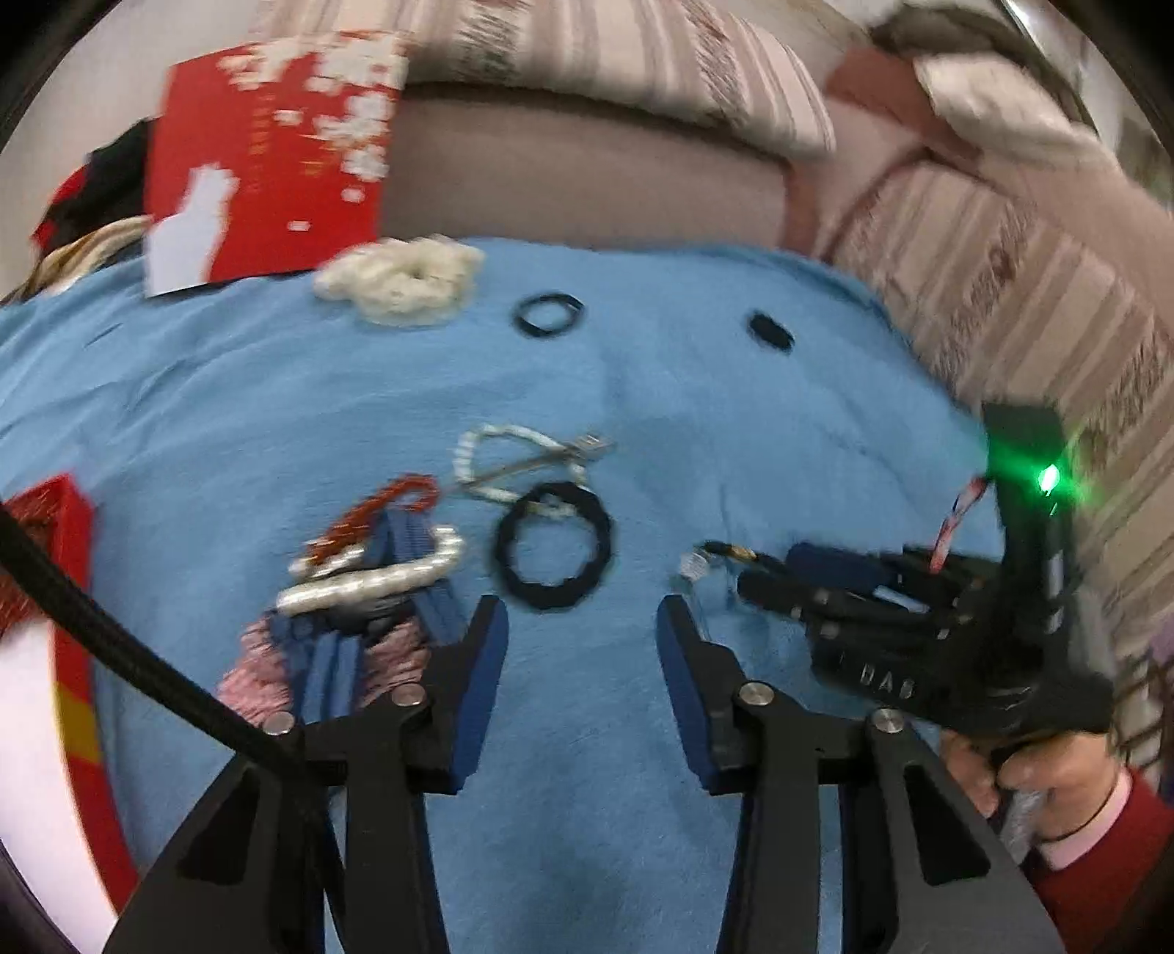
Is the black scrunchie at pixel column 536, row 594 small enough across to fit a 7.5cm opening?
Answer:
yes
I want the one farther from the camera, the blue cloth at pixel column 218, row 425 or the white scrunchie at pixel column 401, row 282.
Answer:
the white scrunchie
